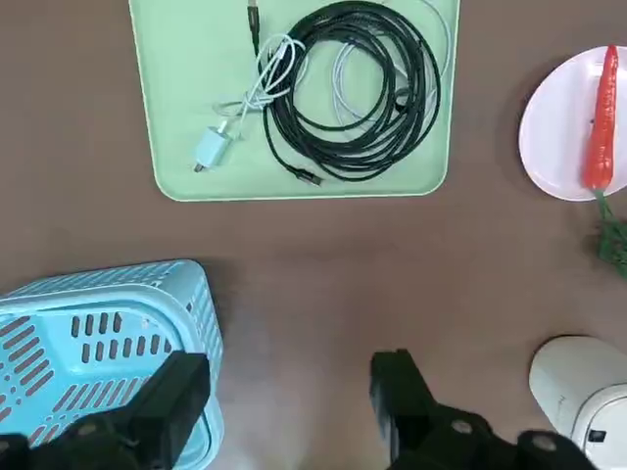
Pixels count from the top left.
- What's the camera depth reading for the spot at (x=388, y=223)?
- About 20.5 inches from the camera.
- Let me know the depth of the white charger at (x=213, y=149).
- I'd say 19.0 inches.
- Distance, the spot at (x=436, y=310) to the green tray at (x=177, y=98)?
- ~18.1 inches
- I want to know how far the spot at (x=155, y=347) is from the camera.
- It's about 22.8 inches away.
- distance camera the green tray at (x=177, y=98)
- I'd say 18.4 inches.
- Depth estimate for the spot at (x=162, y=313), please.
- Estimated at 14.3 inches.
